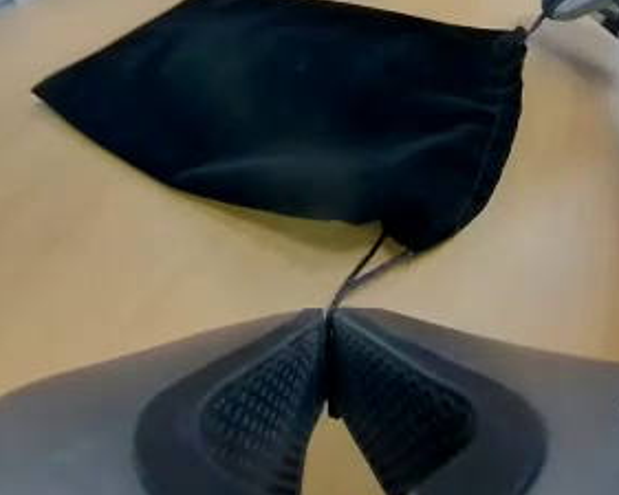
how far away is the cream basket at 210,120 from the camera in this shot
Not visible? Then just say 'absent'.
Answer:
absent
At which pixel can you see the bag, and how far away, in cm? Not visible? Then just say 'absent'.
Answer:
291,104, 20.0 cm
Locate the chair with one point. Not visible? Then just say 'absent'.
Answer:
absent
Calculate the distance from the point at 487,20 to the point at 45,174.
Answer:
41.8 cm
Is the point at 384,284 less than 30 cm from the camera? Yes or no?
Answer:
yes
